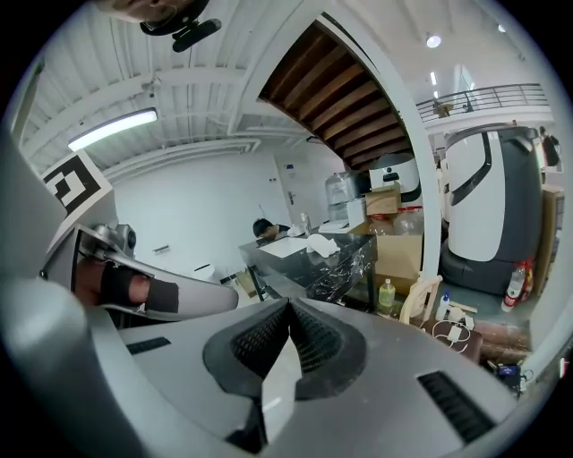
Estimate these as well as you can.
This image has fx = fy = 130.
In this image, the depth of the surface at column 261, row 242 is roughly 1.20 m.
In this image, the depth of the green bottle at column 387, row 295 is roughly 0.73 m.
In this image, the depth of the surface at column 372, row 131 is roughly 1.58 m.
In this image, the depth of the black marble table at column 345, row 264 is roughly 0.49 m.
In this image, the depth of the surface at column 241, row 222 is roughly 2.68 m.
In this image, the depth of the surface at column 303, row 258 is roughly 0.61 m.
From the lens, the surface at column 177, row 258 is about 2.05 m away.
